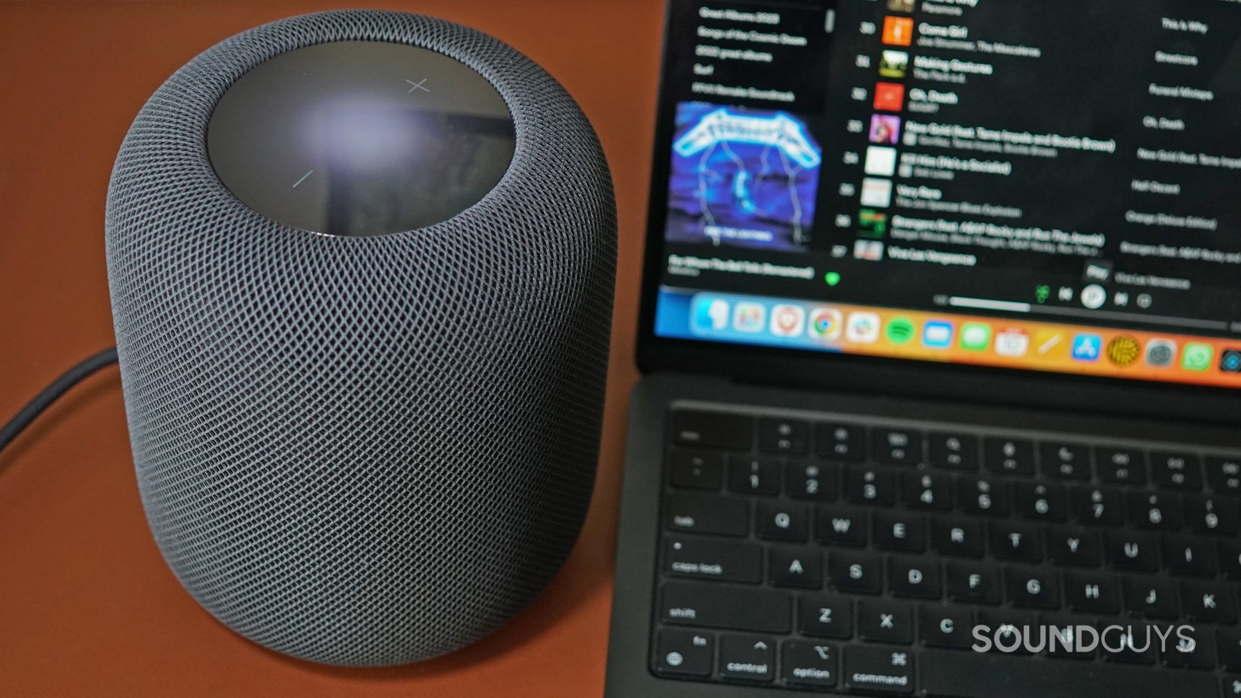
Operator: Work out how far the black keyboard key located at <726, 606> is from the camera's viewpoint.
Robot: 20.0 inches.
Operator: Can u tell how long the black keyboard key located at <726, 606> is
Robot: 1.6 inches.
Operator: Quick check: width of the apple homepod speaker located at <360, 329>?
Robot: 5.2 inches.
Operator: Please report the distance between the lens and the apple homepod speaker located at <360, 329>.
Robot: 15.8 inches.
